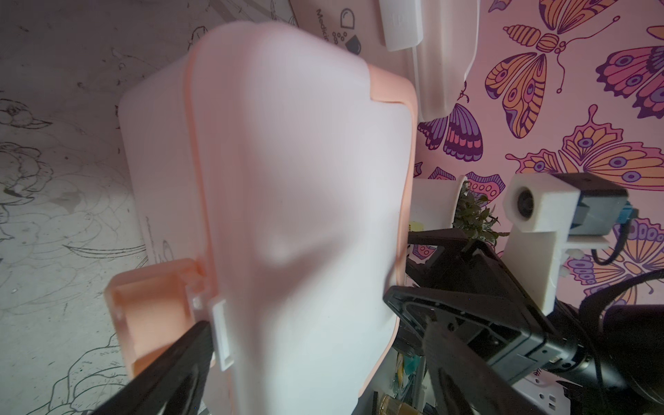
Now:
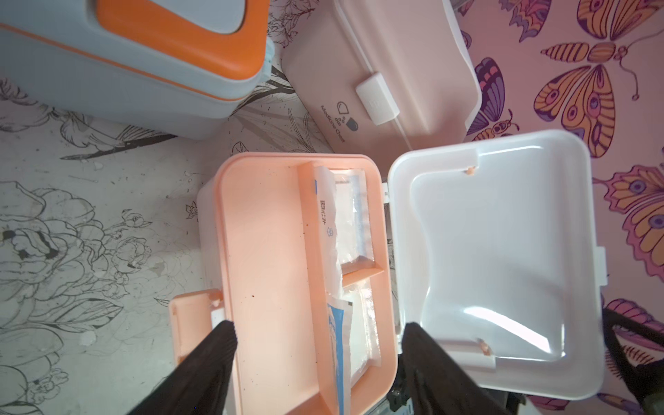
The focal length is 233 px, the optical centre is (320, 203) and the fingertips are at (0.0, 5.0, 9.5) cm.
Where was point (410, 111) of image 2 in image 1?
[433, 42]
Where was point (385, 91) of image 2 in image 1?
[417, 5]
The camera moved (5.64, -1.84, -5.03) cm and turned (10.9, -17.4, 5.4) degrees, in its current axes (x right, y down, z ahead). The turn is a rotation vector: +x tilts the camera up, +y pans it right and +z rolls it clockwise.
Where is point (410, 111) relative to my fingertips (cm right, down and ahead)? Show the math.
Same point in image 1: (433, 42)
Lens distortion: small
Corrected for the turn = (433, 42) rotated by (-10.9, 17.4, -5.4) degrees = (500, 63)
Shift in x = 500 - 410 = 90 px
Pixels from centre = 500 - 320 = 180 px
Depth = (focal length * move right - pixels from centre * move ahead) / shift = (233 * 5.64 - 180 * (-5.03)) / 90 = (1314.12 - (-905.4)) / 90 = 2219.52 / 90 = 24.7 cm
Right of the camera ~ 9.6 cm
Down from the camera ~ -9.2 cm
Offset = (right, down, depth) - fingertips = (9.6, -9.2, 24.7) - (0.0, 5.0, 9.5) = (9.6, -14.2, 15.2) cm
Between the fingers? no
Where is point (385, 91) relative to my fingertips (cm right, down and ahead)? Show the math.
Same point in image 1: (417, 5)
Lens distortion: small
Corrected for the turn = (417, 5) rotated by (-10.9, 17.4, -5.4) degrees = (473, 35)
Shift in x = 473 - 385 = 88 px
Pixels from centre = 473 - 320 = 153 px
Depth = (focal length * move right - pixels from centre * move ahead) / shift = (233 * 5.64 - 153 * (-5.03)) / 88 = (1314.12 - (-769.59)) / 88 = 2083.71 / 88 = 23.7 cm
Right of the camera ~ 6.6 cm
Down from the camera ~ -10.7 cm
Offset = (right, down, depth) - fingertips = (6.6, -10.7, 23.7) - (0.0, 5.0, 9.5) = (6.6, -15.7, 14.2) cm
Between the fingers? no
